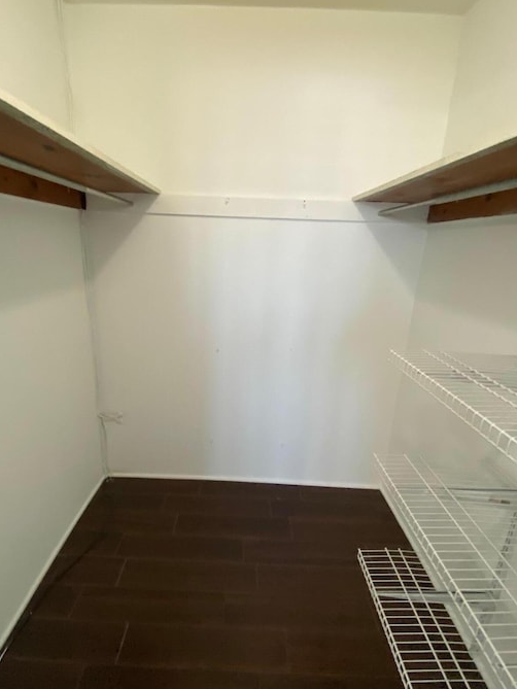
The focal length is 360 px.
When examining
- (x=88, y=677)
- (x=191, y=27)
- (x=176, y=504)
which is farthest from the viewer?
(x=176, y=504)

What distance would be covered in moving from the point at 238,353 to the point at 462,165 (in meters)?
1.36

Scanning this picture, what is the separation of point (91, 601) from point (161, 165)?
204 centimetres

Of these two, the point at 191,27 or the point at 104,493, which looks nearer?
the point at 191,27

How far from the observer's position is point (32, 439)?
1455 millimetres

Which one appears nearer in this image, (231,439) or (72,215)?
(72,215)

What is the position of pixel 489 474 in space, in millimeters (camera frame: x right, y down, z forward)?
(846, 482, 1374)

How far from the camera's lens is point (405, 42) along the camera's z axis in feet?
5.68

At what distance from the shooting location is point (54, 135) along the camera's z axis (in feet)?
2.65

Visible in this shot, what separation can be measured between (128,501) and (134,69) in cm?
225

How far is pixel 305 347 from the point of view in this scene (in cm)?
208

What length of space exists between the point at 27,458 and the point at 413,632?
5.47 feet

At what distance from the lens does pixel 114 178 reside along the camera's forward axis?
1399mm

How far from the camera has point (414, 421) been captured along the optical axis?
1.97 metres

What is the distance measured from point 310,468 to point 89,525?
1.32 metres

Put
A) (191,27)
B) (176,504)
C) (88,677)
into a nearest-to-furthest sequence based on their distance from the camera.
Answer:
(88,677), (191,27), (176,504)

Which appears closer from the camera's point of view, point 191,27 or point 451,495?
point 451,495

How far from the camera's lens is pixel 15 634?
131cm

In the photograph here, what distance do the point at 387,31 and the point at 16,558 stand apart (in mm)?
2774

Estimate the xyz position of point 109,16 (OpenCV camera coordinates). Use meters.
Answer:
(-0.68, -1.48, 1.64)

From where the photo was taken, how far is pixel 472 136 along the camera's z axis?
5.38ft

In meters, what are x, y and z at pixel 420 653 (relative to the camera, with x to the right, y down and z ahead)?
(0.61, 1.19, 1.39)

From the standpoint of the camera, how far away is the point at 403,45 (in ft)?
5.68
